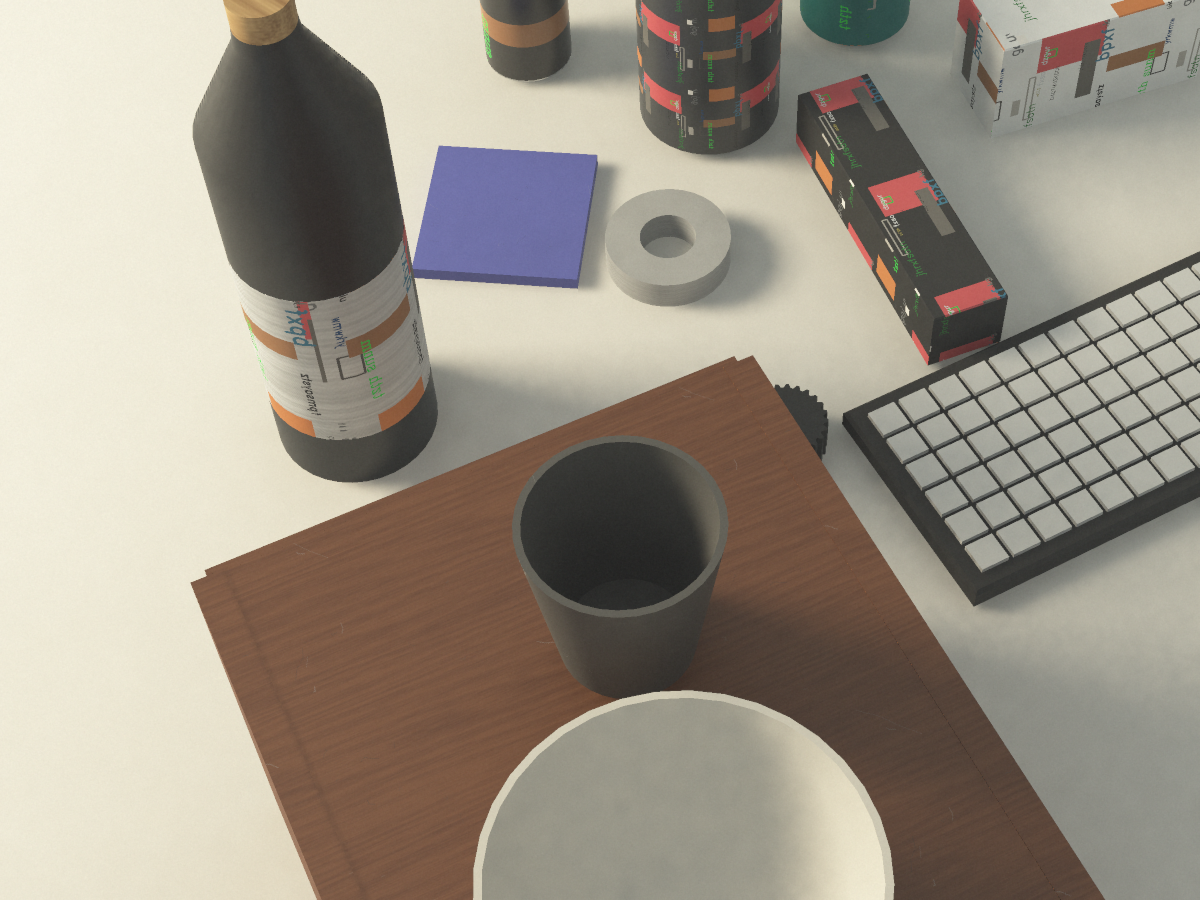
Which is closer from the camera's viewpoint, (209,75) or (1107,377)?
(1107,377)

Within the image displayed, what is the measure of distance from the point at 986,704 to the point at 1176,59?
1.454 ft

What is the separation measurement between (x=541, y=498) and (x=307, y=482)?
14.65 inches

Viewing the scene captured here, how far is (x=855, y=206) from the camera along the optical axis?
119.6cm

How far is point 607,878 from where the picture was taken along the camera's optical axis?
0.778 metres

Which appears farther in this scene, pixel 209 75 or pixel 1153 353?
pixel 209 75

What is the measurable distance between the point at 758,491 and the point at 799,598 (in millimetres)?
54

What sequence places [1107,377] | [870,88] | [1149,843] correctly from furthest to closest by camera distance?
[870,88], [1107,377], [1149,843]

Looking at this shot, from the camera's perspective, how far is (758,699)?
32.42 inches

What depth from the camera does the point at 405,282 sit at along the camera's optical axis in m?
1.050

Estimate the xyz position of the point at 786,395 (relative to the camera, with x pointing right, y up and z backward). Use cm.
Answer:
(10.0, 2.9, -113.1)

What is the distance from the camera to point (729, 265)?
1211mm

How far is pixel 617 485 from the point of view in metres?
0.812

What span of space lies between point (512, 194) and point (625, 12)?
6.72 inches

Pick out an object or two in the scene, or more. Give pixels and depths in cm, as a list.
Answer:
- box [900,220]: 117.2 cm
- cup [622,556]: 84.2 cm

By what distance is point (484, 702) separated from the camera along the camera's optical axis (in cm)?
82.8

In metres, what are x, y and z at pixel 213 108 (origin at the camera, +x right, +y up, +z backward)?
(-0.173, 0.153, -0.947)

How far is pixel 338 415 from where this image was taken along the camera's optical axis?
3.569ft
